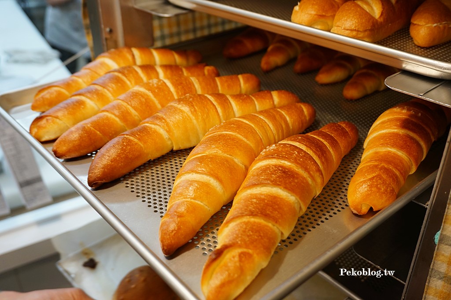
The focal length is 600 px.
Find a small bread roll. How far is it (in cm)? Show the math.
Location: (143, 287)
Opposite edges: (118, 285), (177, 296)
Size in the image = sqrt((177 - 118)**2 + (296 - 285)**2) = 60 px
Actual size ~ 7.0 cm
Distance from the camera = focal length * actual size / size in the image = 600 * 7.0 / 60 = 70.0 cm
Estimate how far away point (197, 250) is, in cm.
50.9
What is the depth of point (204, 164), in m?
0.542
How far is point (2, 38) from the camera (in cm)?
94.2
